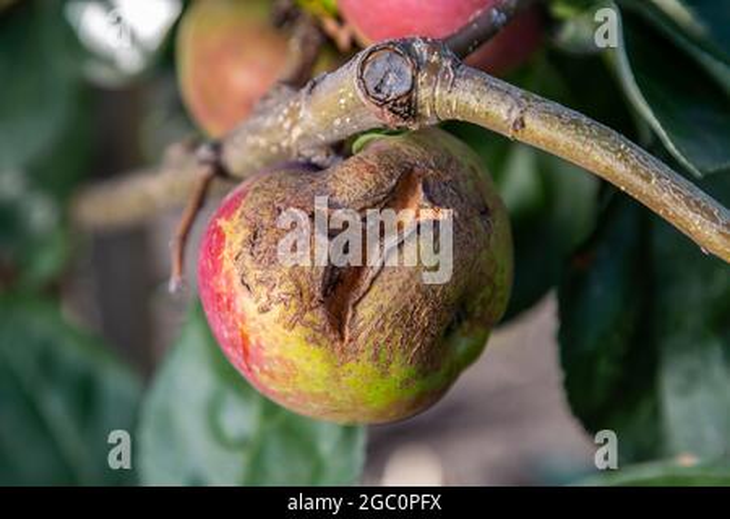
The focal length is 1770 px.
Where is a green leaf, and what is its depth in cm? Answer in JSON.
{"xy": [234, 427], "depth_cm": 48.9}
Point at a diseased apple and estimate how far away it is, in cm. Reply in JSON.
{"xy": [364, 300], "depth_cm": 37.4}
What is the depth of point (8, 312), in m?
0.62
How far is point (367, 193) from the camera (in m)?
0.38
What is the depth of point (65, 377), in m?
0.62
